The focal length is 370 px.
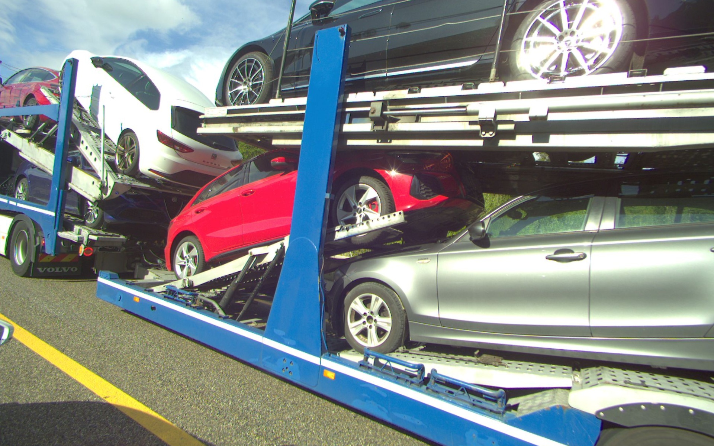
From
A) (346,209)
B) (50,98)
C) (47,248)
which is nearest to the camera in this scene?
(346,209)

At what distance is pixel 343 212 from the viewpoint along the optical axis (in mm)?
2963

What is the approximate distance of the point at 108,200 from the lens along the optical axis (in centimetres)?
515

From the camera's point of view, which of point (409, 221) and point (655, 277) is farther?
point (409, 221)

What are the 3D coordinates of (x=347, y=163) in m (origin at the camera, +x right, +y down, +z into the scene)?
(-0.09, -0.54, 2.95)

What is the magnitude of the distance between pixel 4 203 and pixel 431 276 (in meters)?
8.18

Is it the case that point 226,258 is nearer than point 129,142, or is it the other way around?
point 226,258

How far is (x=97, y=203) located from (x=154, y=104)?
5.91ft

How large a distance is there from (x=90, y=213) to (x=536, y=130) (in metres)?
6.58

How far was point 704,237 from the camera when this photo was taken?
7.01 ft

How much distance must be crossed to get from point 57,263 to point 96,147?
6.78 feet

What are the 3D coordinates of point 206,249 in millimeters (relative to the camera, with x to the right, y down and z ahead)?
(-1853, 189, 4468)

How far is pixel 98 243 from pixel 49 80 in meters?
2.97

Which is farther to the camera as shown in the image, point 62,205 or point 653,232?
point 62,205

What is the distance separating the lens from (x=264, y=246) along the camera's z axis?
4.00 m

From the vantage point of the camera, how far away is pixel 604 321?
230 centimetres

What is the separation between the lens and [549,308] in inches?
97.7

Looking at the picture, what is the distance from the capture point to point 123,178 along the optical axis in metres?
5.19

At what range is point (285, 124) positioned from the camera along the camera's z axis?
3.54 m

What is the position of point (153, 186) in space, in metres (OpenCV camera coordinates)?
(-3.05, -0.67, 5.46)

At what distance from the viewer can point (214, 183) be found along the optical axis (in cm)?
579

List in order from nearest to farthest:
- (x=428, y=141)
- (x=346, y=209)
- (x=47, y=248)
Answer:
(x=428, y=141) < (x=346, y=209) < (x=47, y=248)

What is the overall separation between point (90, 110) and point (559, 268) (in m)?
7.74
